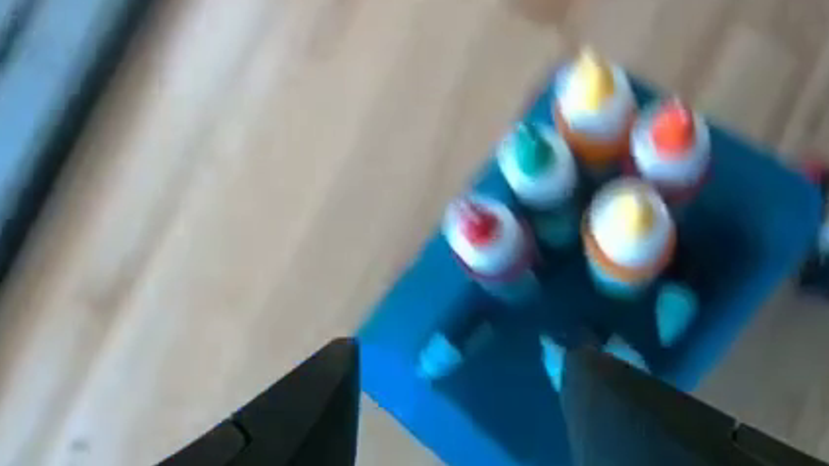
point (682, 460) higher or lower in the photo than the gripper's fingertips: Lower.
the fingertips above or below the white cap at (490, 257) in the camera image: Below.
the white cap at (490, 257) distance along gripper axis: 0.14 metres.
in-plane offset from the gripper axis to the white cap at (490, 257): 0.02 metres right, 0.03 metres down.
